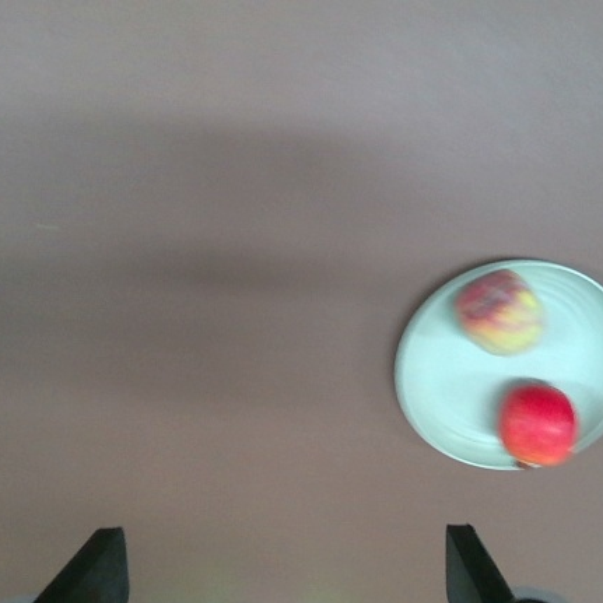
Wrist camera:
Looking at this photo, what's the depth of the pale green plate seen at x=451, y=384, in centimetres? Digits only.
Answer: 56.0
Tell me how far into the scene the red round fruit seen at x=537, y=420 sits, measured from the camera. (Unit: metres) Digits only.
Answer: 0.497
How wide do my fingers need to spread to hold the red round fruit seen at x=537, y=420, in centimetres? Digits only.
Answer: 6.8
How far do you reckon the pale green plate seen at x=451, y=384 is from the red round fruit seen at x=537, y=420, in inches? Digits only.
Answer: 3.7
